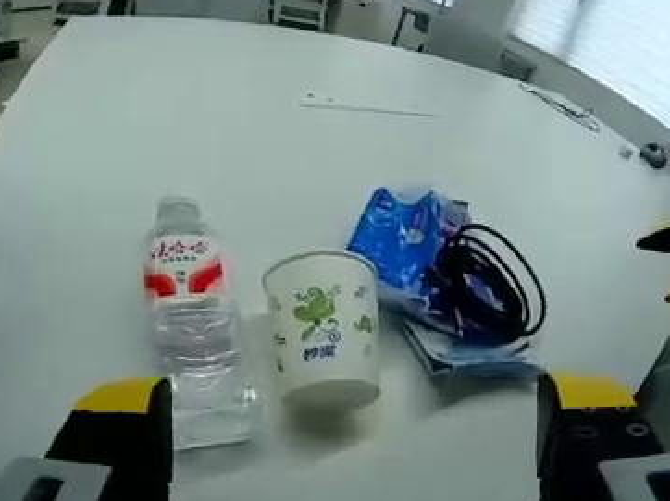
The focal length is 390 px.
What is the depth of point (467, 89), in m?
1.077
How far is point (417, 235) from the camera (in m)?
0.328
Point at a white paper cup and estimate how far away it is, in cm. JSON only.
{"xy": [321, 293], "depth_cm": 21.0}
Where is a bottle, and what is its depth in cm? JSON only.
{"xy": [193, 311], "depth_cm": 17.9}
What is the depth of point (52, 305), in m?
0.195
